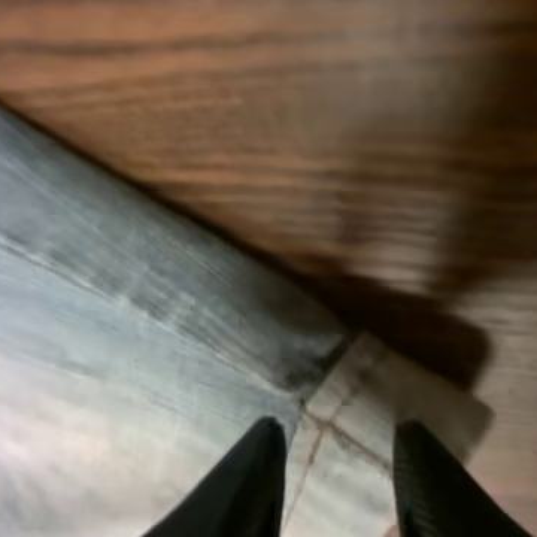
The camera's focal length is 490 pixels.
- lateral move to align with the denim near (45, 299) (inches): left 3
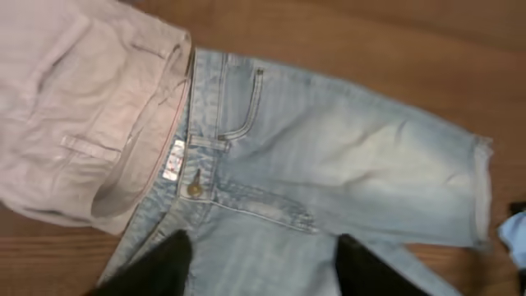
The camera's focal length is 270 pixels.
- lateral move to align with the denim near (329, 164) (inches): right 4
